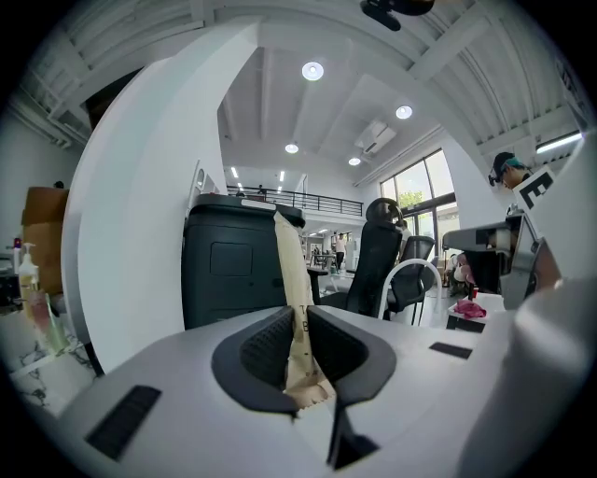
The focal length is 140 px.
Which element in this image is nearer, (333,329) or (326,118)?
(333,329)

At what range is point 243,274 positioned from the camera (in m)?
0.50

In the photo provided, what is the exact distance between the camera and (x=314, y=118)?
392.2 cm

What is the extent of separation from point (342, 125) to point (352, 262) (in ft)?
17.12

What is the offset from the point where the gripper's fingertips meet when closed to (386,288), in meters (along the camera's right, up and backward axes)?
(0.271, -0.109, -0.284)

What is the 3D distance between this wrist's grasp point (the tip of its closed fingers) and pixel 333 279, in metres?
1.81

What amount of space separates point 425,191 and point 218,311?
5.96 m

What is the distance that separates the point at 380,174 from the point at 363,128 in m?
2.03

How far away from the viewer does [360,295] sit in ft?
2.33

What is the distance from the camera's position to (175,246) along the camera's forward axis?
0.34 metres

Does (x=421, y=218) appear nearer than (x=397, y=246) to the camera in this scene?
No

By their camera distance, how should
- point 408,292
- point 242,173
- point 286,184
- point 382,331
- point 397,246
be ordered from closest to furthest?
point 382,331 → point 397,246 → point 408,292 → point 242,173 → point 286,184

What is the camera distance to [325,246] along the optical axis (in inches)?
254.98

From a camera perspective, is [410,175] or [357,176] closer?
[410,175]

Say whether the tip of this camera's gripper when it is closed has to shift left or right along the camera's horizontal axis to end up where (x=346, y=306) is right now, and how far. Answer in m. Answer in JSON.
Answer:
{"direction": "right", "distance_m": 0.256}

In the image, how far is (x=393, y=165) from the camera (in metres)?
4.52

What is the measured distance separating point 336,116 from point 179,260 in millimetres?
5584

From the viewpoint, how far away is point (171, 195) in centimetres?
29.4

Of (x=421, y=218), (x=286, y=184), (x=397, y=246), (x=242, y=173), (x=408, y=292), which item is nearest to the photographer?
(x=397, y=246)

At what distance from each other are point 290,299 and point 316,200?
247.17 inches

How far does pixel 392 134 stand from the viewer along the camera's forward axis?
3592mm

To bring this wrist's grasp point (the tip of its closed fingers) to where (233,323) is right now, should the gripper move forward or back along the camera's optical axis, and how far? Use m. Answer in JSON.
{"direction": "back", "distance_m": 0.036}

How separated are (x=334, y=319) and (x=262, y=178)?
633.9 centimetres

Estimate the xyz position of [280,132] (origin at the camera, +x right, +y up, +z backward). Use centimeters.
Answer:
(-73.6, 409.0, -460.8)

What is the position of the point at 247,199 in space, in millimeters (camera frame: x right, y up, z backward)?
(-183, 138, -468)

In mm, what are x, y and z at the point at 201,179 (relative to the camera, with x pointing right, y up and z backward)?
(-1270, 767, -1535)

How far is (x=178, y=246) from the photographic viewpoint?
0.35 meters
